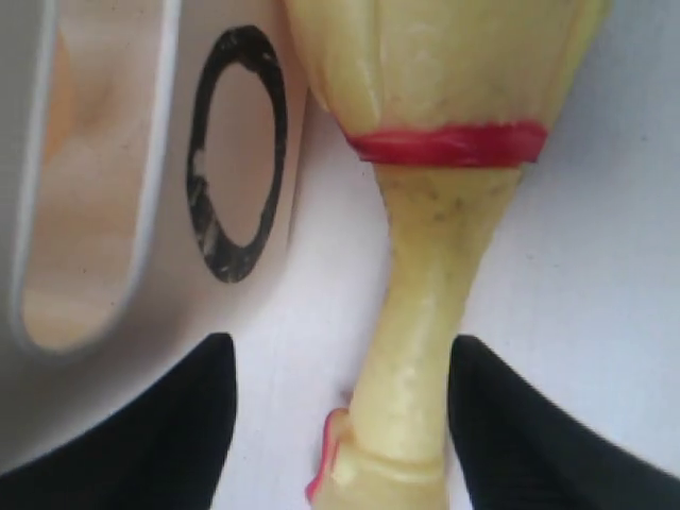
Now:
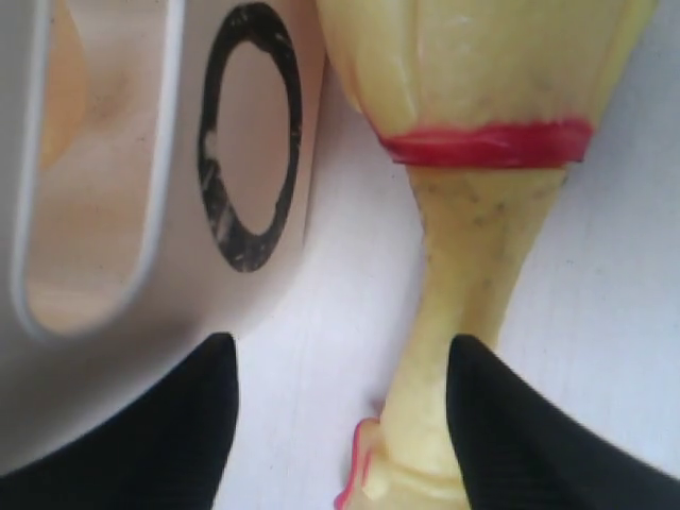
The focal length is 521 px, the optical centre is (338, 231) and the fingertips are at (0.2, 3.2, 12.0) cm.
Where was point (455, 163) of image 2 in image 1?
[416, 161]
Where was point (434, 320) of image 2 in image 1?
[398, 311]
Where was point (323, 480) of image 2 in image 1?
[296, 469]
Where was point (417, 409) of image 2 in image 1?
[382, 397]
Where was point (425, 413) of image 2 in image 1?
[389, 401]
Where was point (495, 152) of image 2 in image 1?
[453, 152]
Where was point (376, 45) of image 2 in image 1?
[342, 50]
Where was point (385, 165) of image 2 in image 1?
[354, 164]
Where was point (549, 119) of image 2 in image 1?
[504, 121]
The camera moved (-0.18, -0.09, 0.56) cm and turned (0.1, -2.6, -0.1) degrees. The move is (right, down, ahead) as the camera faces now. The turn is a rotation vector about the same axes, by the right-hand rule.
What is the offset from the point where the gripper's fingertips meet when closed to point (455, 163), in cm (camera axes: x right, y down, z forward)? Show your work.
Match in image 1: (416, 161)
Lens distortion: small, but there's too little parallax to triangulate reliably
Estimated depth ≈ 11.2 cm
Right of the camera = (x - centre x) * depth / focal length = (455 - 338) * 11.2 / 521 = 2.5 cm
Down from the camera = (y - centre y) * depth / focal length = (163 - 231) * 11.2 / 521 = -1.5 cm
From the fingertips = (right, down, depth) - fingertips = (2.5, -1.5, 11.2) - (0.2, 3.2, 12.0) = (2.3, -4.7, -0.8) cm
Would the fingertips close on that exact spot? no
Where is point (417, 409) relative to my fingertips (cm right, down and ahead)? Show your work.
Match in image 1: (382, 397)
Lens distortion: small, but there's too little parallax to triangulate reliably
Estimated depth ≈ 13.5 cm
Right of the camera = (x - centre x) * depth / focal length = (417 - 338) * 13.5 / 521 = 2.0 cm
Down from the camera = (y - centre y) * depth / focal length = (409 - 231) * 13.5 / 521 = 4.6 cm
From the fingertips = (right, down, depth) - fingertips = (2.0, 4.6, 13.5) - (0.2, 3.2, 12.0) = (1.8, 1.4, 1.5) cm
Would the fingertips close on that exact spot? no
